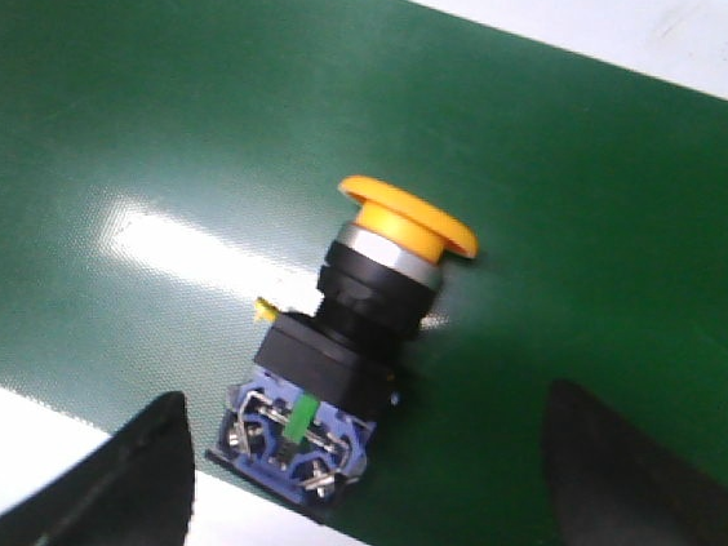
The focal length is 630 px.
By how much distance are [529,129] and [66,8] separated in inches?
5.71

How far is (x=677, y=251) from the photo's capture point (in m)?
0.17

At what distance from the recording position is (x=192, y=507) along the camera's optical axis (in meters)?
0.12

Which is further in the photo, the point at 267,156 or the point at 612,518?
the point at 267,156

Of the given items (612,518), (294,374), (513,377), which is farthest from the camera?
(513,377)

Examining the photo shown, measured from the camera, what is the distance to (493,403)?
0.569 ft

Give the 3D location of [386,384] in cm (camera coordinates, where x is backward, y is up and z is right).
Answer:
(-15.0, -2.6, 0.5)

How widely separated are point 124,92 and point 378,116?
77mm

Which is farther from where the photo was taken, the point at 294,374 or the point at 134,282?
the point at 134,282

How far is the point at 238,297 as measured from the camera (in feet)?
0.60

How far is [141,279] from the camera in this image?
0.18 meters

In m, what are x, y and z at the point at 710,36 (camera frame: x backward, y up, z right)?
(-0.184, 0.068, 0.100)

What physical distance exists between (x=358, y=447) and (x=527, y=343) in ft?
0.19

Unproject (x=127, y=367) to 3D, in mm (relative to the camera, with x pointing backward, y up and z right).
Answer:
(-181, -27, -67)

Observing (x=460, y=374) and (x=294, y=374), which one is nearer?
(x=294, y=374)

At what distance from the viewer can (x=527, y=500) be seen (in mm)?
170

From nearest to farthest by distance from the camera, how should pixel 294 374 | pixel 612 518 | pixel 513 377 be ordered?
pixel 612 518
pixel 294 374
pixel 513 377

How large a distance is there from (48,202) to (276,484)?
10.9cm

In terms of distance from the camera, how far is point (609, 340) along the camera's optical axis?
17.3 centimetres

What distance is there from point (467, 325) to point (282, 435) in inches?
2.37

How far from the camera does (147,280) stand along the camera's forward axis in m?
0.18

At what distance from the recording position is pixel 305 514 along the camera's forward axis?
0.15 metres

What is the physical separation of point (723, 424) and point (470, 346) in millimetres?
68
